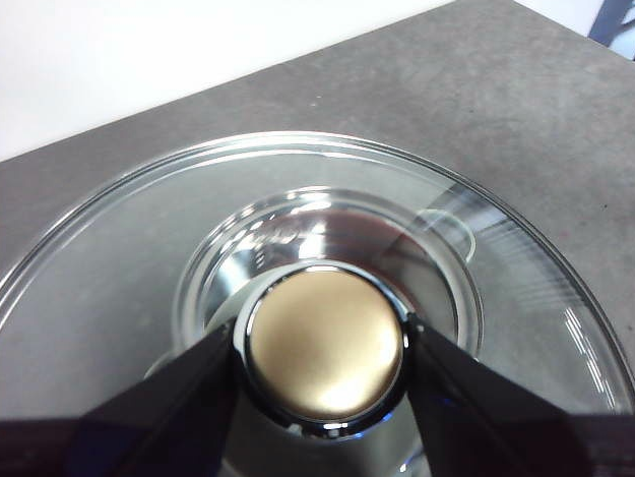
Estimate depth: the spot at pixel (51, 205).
roughly 24.3 inches

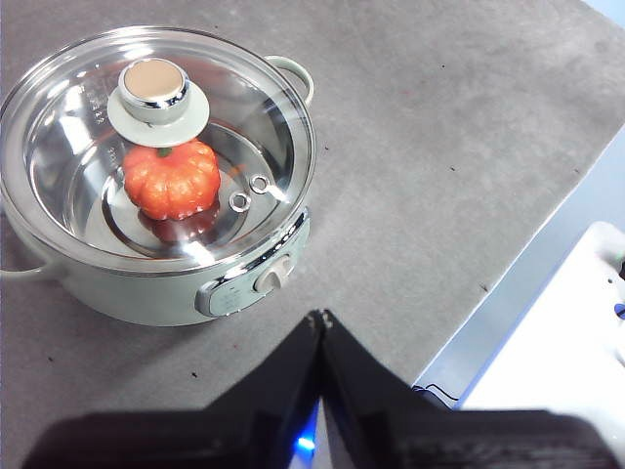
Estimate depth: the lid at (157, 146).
roughly 12.6 inches

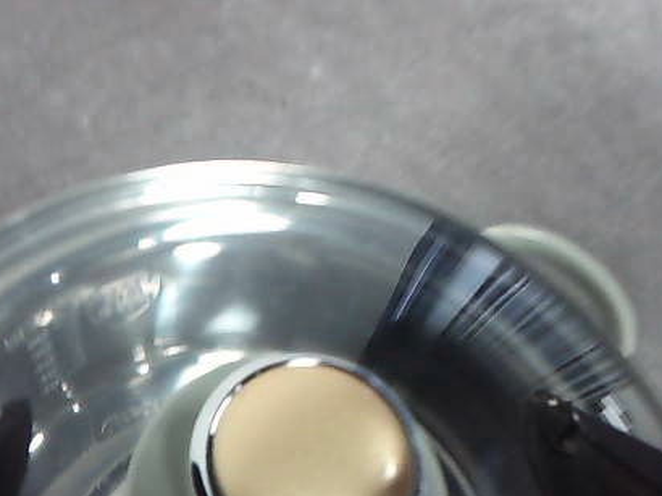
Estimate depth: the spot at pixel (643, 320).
roughly 16.7 inches

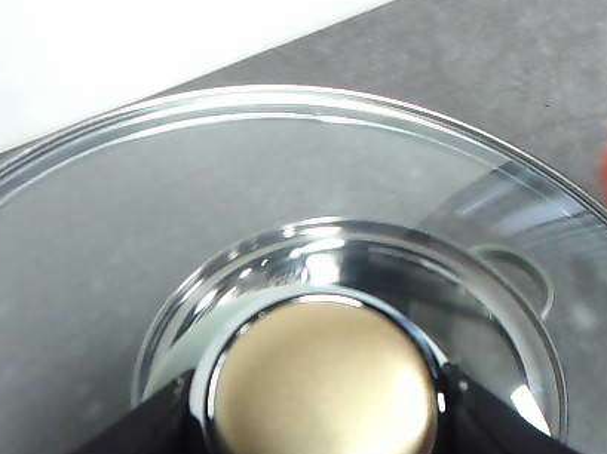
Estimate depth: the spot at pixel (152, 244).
roughly 24.9 inches

